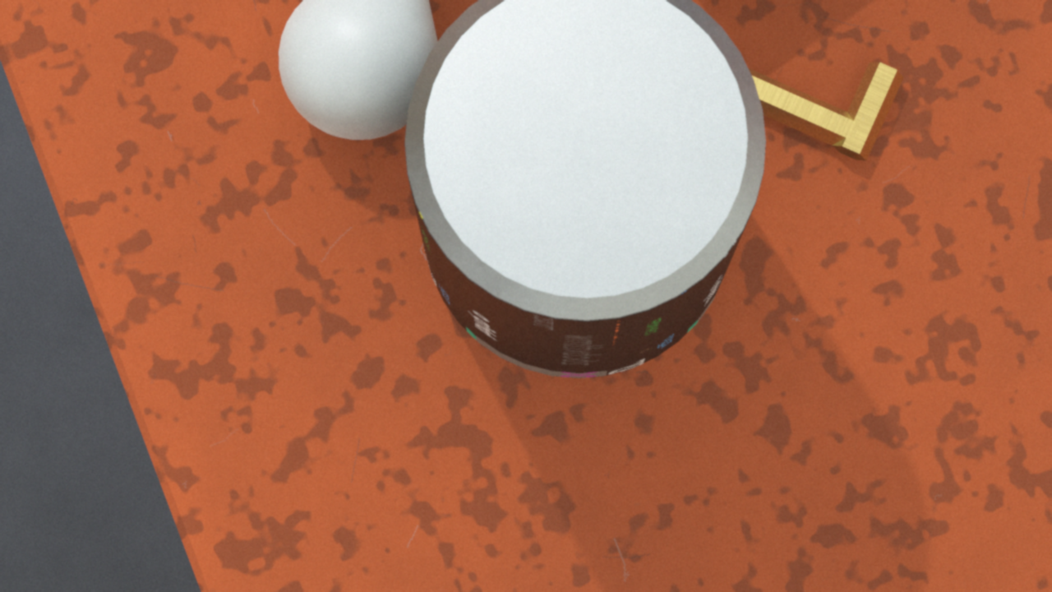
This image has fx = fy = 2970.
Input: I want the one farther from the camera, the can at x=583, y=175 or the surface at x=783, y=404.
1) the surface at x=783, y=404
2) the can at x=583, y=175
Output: 1
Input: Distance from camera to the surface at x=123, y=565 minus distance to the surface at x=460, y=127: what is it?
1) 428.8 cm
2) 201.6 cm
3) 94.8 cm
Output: 3
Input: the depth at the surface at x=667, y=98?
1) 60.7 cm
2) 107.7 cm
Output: 1
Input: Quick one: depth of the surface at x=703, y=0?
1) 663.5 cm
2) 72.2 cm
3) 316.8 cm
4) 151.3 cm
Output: 2
